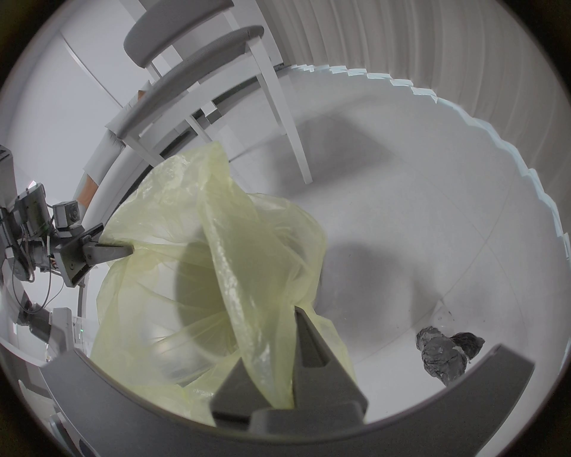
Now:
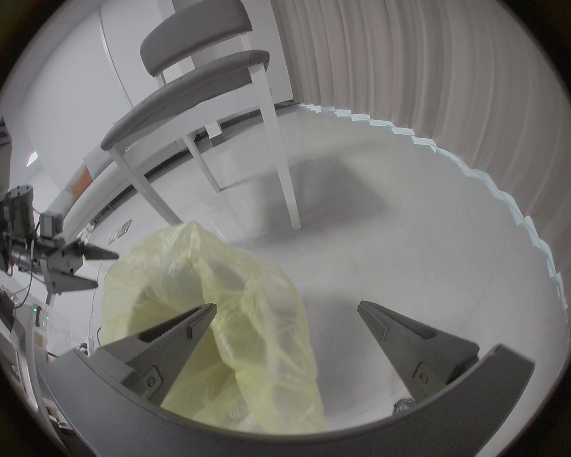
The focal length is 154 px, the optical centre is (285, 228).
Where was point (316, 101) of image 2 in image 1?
[309, 61]
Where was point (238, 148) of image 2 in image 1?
[237, 120]
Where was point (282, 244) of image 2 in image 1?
[296, 198]
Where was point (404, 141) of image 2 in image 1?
[404, 92]
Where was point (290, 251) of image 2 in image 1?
[305, 203]
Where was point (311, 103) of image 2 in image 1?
[304, 64]
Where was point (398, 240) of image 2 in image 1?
[404, 184]
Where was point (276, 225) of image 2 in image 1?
[289, 183]
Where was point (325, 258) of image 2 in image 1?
[338, 205]
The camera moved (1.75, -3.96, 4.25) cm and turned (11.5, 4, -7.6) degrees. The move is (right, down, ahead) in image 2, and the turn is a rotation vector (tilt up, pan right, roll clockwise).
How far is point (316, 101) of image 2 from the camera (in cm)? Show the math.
In image 1: (309, 61)
Lens distortion: too large to triangulate
Depth by eye ≈ 144.0 cm
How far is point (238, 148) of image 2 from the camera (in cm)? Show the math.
In image 1: (237, 120)
Lens distortion: too large to triangulate
Depth by eye ≈ 108.6 cm
